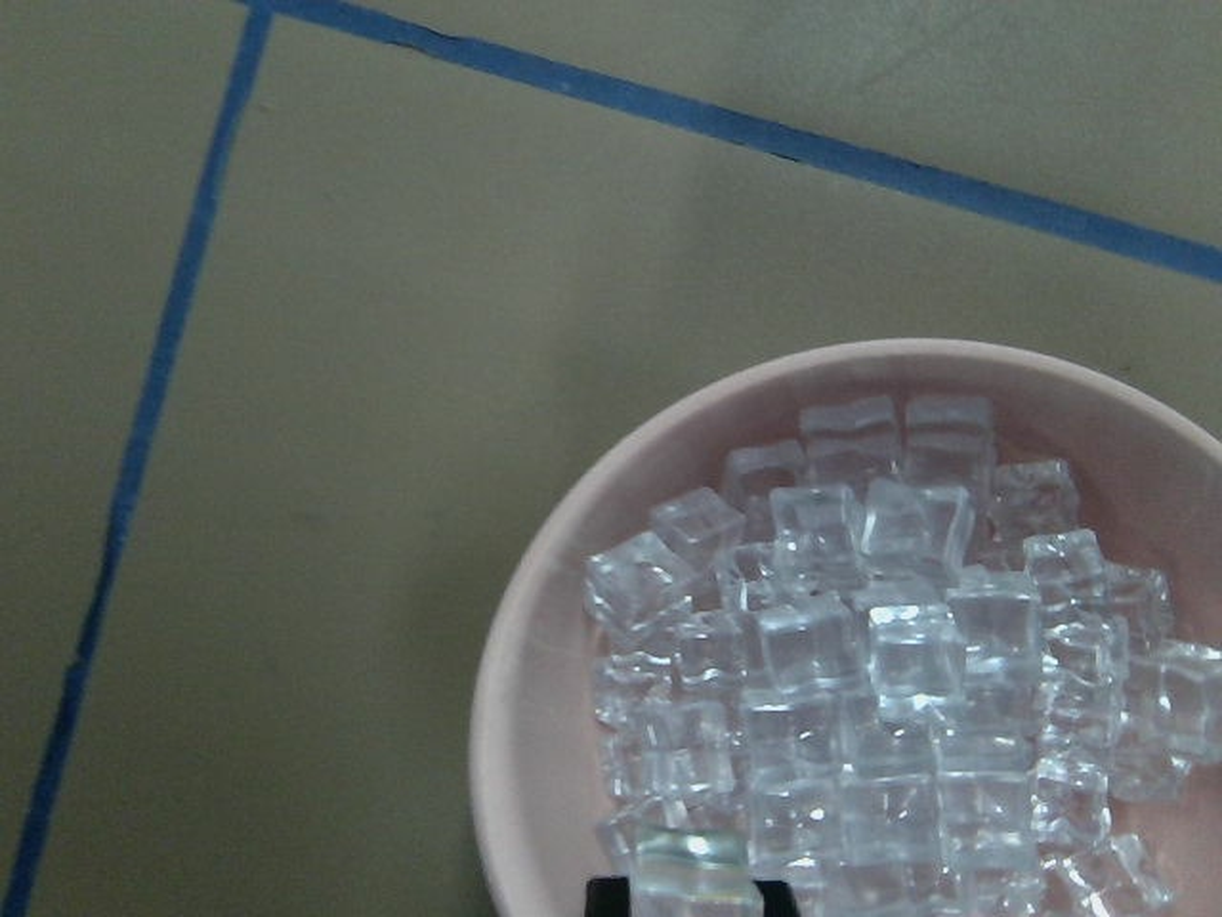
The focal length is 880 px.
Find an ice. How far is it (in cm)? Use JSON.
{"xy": [850, 438], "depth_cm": 23.4}
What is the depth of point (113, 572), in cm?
33.0
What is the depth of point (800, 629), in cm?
23.9
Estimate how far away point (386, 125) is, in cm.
30.9
